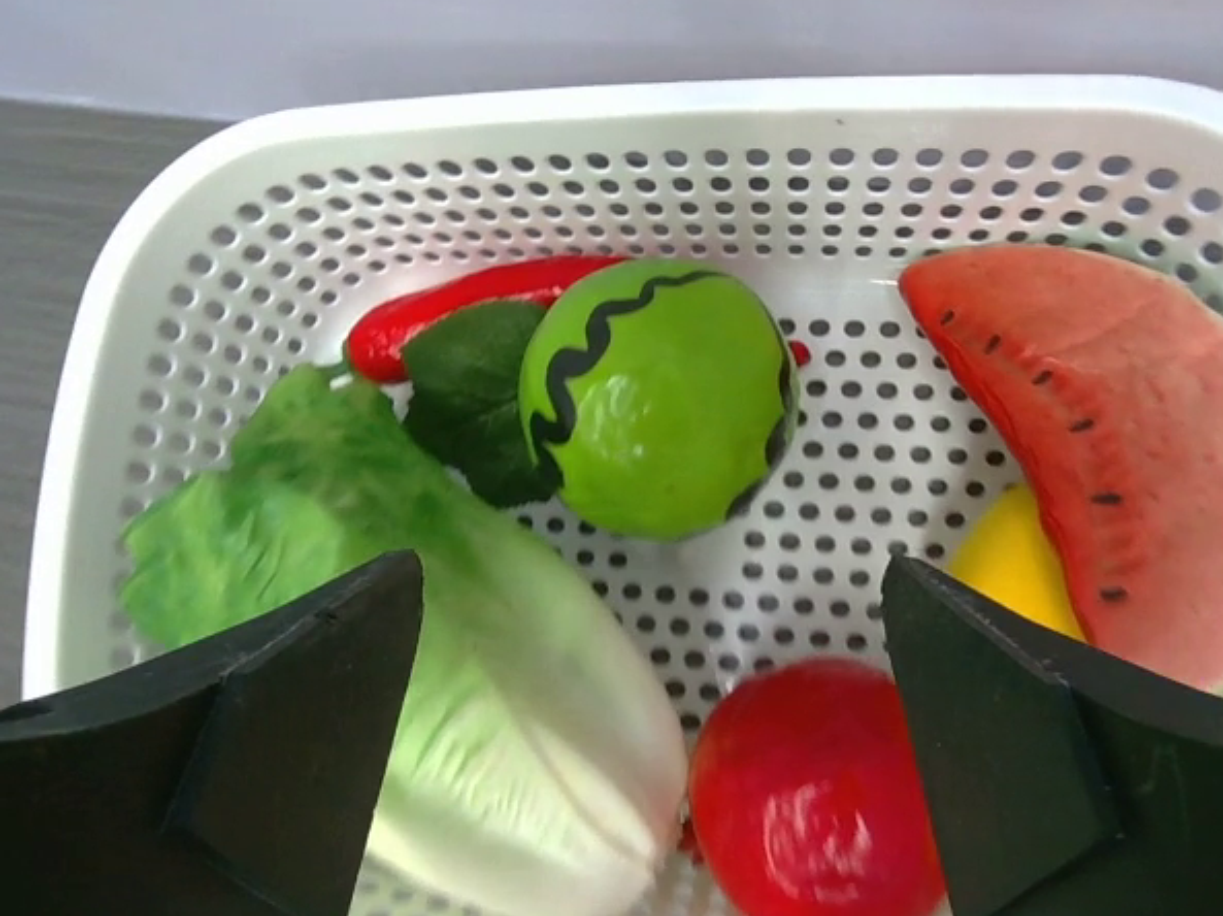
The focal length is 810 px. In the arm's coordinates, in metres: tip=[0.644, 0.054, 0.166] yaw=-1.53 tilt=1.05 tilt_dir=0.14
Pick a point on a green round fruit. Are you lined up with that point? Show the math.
Green round fruit: at (656, 386)
Where the gripper would land if it went straight down: (725, 592)
Error right in the image ~ -0.008 m
Error up in the image ~ 0.051 m
Image right, in the arm's axes = (cos(yaw), sin(yaw)) = (cos(-1.53), sin(-1.53)) = (0.041, -0.999)
Image up, in the arm's axes = (-sin(yaw), cos(yaw)) = (0.999, 0.041)
Move = error right * image right + error up * image up = -0.008 * (0.041, -0.999) + 0.051 * (0.999, 0.041) = (0.051, 0.010) m
New position = tip + move = (0.644, 0.054) + (0.051, 0.010) = (0.695, 0.064) m
Length of the move = sqrt(0.051**2 + 0.010**2) = 0.052 m
Lined up (within 0.02 m)? 0.052 >= 0.02, so no
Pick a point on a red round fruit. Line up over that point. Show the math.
Red round fruit: at (805, 782)
Where the gripper would land if it went straight down: (725, 592)
Error right in the image ~ 0.027 m
Error up in the image ~ -0.049 m
Image right, in the arm's axes = (cos(yaw), sin(yaw)) = (cos(-1.53), sin(-1.53)) = (0.041, -0.999)
Image up, in the arm's axes = (-sin(yaw), cos(yaw)) = (0.999, 0.041)
Move = error right * image right + error up * image up = 0.027 * (0.041, -0.999) + (-0.049) * (0.999, 0.041) = (-0.048, -0.029) m
New position = tip + move = (0.644, 0.054) + (-0.048, -0.029) = (0.596, 0.025) m
Length of the move = sqrt((-0.048)**2 + (-0.029)**2) = 0.056 m
Lined up to begin with (within 0.02 m)? 0.056 >= 0.02, so no
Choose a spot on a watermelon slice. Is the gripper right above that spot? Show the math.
Watermelon slice: at (1151, 428)
Where the gripper would land if it went straight down: (725, 592)
Error right in the image ~ 0.117 m
Error up in the image ~ 0.039 m
Image right, in the arm's axes = (cos(yaw), sin(yaw)) = (cos(-1.53), sin(-1.53)) = (0.041, -0.999)
Image up, in the arm's axes = (-sin(yaw), cos(yaw)) = (0.999, 0.041)
Move = error right * image right + error up * image up = 0.117 * (0.041, -0.999) + 0.039 * (0.999, 0.041) = (0.044, -0.115) m
New position = tip + move = (0.644, 0.054) + (0.044, -0.115) = (0.688, -0.061) m
Length of the move = sqrt(0.044**2 + (-0.115)**2) = 0.123 m
Lined up (within 0.02 m)? 0.123 >= 0.02, so no
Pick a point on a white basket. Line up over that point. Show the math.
White basket: at (295, 219)
Where the gripper would land if it went straight down: (725, 592)
Error right in the image ~ -0.134 m
Error up in the image ~ 0.121 m
Image right, in the arm's axes = (cos(yaw), sin(yaw)) = (cos(-1.53), sin(-1.53)) = (0.041, -0.999)
Image up, in the arm's axes = (-sin(yaw), cos(yaw)) = (0.999, 0.041)
Move = error right * image right + error up * image up = -0.134 * (0.041, -0.999) + 0.121 * (0.999, 0.041) = (0.115, 0.139) m
New position = tip + move = (0.644, 0.054) + (0.115, 0.139) = (0.759, 0.193) m
Length of the move = sqrt(0.115**2 + 0.139**2) = 0.180 m
Lined up to begin with (within 0.02 m)? 0.180 >= 0.02, so no
